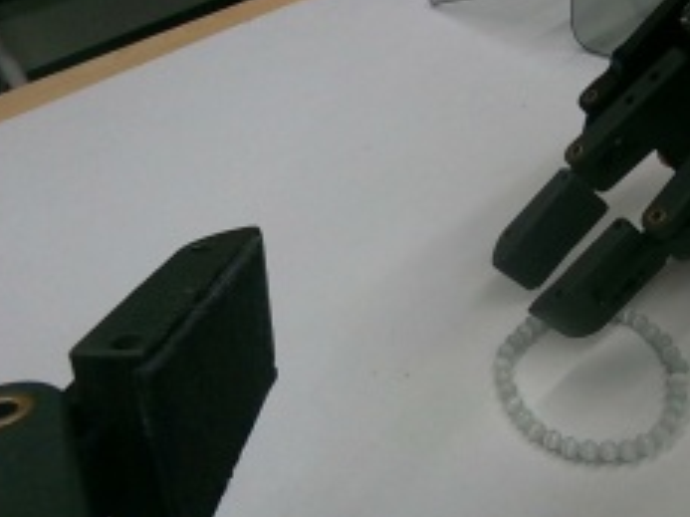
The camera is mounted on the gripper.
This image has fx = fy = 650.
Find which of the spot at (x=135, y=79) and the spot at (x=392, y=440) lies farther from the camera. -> the spot at (x=135, y=79)
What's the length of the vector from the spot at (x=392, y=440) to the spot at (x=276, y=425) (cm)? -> 4 cm
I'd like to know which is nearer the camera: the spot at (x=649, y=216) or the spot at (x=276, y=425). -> the spot at (x=649, y=216)
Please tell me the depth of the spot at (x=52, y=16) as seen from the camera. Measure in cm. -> 168 cm
